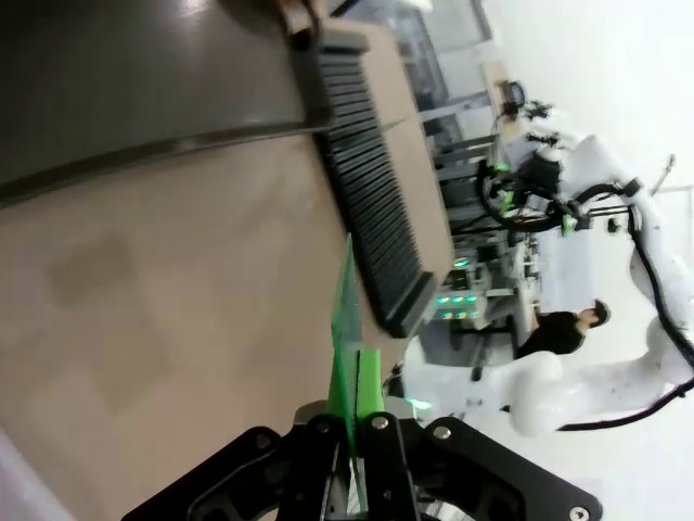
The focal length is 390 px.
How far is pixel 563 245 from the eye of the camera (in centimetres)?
223.1

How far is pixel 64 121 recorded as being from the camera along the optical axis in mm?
235

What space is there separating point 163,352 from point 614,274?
488.0 centimetres

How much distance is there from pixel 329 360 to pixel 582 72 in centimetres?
395.1

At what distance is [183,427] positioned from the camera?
1.051 feet

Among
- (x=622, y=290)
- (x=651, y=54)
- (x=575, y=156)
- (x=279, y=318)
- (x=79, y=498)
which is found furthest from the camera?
(x=622, y=290)

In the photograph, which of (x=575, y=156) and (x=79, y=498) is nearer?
(x=79, y=498)

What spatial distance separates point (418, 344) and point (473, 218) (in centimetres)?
160.7

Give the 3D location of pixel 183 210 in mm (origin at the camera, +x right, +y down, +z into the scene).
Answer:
(-153, -53, 345)

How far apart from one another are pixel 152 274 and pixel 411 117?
0.68 metres

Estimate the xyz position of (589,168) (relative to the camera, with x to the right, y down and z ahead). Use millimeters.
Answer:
(437, -175, 601)

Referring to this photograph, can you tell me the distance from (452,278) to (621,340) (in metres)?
2.29

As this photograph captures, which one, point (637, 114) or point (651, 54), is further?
point (637, 114)

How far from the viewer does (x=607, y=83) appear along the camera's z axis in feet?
9.62

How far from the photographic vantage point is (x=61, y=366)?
233mm

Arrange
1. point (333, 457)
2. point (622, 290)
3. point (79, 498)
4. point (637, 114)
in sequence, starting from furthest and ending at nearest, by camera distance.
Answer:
1. point (622, 290)
2. point (637, 114)
3. point (79, 498)
4. point (333, 457)

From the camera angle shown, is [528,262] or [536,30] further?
[536,30]

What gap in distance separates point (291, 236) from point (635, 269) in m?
0.64

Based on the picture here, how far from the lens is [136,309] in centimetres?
29.6

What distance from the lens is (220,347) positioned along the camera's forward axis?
369 mm

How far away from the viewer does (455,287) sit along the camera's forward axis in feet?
9.35

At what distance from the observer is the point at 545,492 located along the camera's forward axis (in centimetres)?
7.2

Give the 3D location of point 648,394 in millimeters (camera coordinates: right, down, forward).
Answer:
(616, 262, 602)
